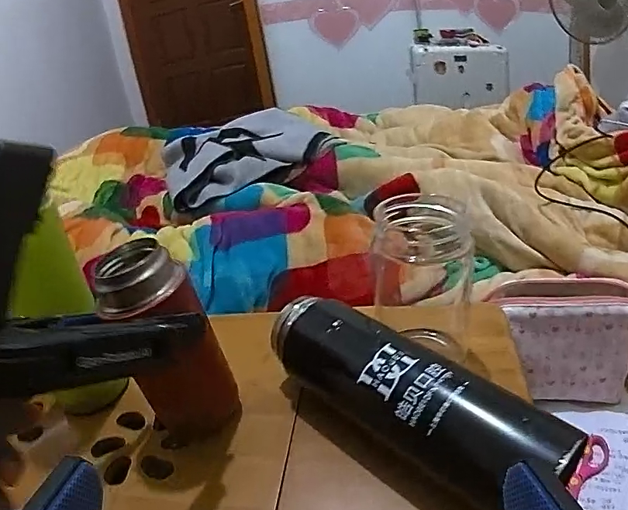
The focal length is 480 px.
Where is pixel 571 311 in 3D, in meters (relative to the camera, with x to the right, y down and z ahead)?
(0.269, 0.050, 0.448)

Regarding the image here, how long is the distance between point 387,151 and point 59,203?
691 millimetres

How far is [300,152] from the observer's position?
869mm

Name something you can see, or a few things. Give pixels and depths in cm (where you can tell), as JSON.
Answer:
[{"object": "cup", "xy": [197, 392], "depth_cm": 29.0}, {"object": "black flask", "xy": [426, 404], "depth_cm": 22.8}, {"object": "clear glass jar", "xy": [418, 273]}, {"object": "pink pouch", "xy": [573, 342], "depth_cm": 45.8}]

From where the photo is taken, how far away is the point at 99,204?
3.294 ft

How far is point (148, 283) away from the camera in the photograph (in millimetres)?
247

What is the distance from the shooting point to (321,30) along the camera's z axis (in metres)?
2.034

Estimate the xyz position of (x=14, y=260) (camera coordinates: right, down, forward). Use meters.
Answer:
(-0.112, -0.002, 0.156)

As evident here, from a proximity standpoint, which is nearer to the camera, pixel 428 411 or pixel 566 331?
pixel 428 411

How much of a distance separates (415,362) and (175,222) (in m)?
0.734

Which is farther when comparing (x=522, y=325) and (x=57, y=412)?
(x=522, y=325)

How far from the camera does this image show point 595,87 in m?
1.910

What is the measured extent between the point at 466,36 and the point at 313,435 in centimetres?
178.0

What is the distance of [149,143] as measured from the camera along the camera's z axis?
115.7cm

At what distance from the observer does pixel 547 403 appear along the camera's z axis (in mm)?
491

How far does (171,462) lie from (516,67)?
2231mm

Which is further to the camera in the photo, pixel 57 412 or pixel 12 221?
pixel 57 412

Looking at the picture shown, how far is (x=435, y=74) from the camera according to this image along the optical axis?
5.403 feet
